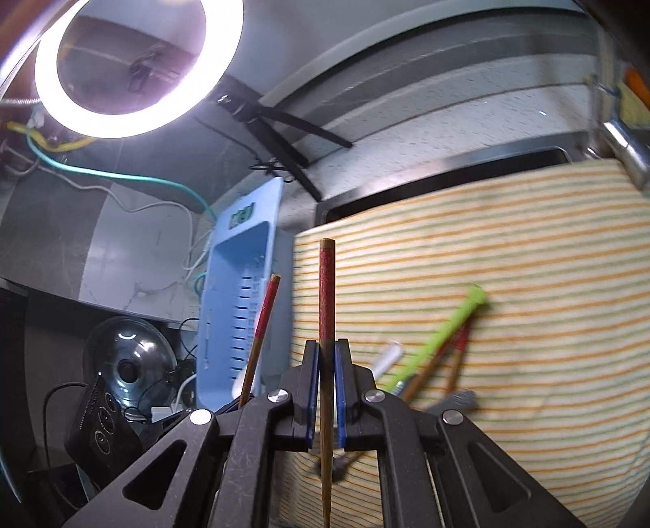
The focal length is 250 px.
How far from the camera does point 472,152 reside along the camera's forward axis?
219 mm

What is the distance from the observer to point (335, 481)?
19.8cm

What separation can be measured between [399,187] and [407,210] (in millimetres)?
73

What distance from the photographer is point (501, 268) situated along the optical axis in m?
0.16

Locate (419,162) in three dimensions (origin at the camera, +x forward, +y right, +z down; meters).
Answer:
(0.267, 0.113, -0.146)

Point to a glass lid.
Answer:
(125,361)

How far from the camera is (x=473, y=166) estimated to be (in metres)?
0.22

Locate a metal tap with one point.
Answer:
(626, 142)

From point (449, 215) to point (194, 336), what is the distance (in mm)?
599

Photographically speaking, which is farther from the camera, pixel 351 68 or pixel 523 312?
pixel 351 68

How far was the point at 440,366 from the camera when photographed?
175mm

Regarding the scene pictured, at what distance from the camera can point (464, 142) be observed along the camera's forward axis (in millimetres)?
230

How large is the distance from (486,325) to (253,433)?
0.564ft

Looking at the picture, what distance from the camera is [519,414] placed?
0.399 ft

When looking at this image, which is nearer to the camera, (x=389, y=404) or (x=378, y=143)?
(x=389, y=404)

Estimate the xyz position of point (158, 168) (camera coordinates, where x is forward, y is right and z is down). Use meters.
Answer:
(0.400, -0.352, -0.238)

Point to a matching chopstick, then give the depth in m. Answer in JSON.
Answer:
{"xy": [327, 293], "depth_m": 0.115}

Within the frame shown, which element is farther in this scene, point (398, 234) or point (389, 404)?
point (398, 234)

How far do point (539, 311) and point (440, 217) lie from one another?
116 mm

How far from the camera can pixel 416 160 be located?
27.0 centimetres
